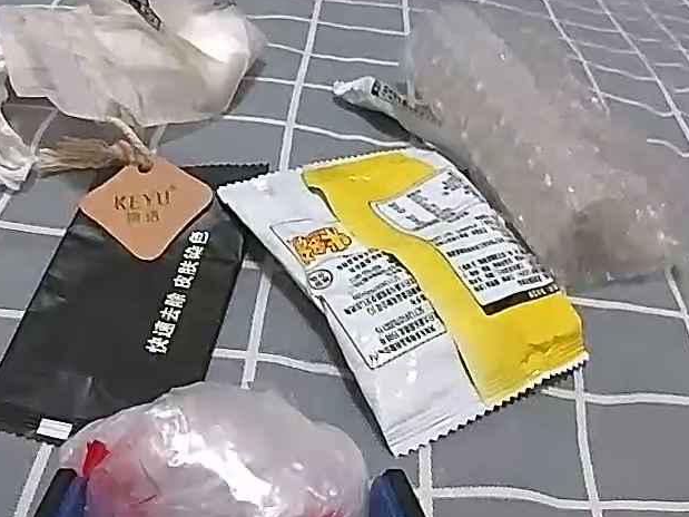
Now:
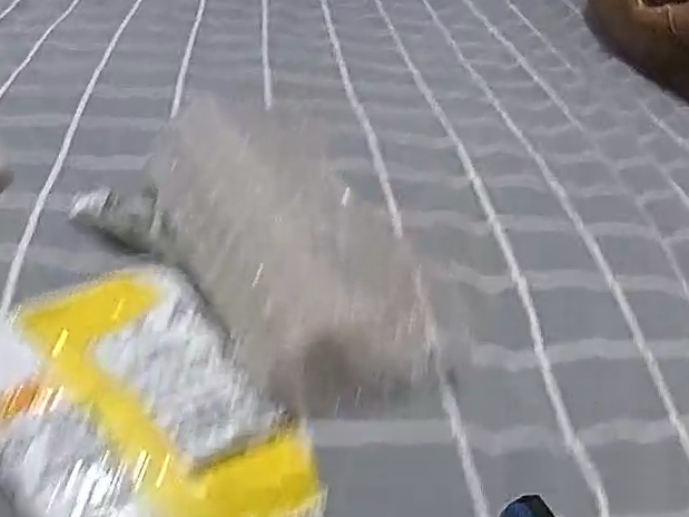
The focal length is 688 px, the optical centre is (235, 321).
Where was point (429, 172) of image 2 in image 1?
[637, 101]
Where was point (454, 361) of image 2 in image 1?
[677, 261]
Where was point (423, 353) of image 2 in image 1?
[658, 248]
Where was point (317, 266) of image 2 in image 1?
[585, 151]
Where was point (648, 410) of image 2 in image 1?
out of view
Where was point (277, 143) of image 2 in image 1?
[528, 51]
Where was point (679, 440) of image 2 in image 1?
out of view
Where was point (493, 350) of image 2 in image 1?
out of view
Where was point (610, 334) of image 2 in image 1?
out of view
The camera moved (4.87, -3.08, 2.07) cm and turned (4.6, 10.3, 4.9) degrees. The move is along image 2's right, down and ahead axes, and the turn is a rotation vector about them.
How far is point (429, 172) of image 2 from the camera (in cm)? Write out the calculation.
In image 1: (637, 101)
Lens distortion: too large to triangulate
Depth ≈ 32.2 cm
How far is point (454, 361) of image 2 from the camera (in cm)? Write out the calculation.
In image 1: (677, 261)
Lens distortion: too large to triangulate
Depth ≈ 23.0 cm
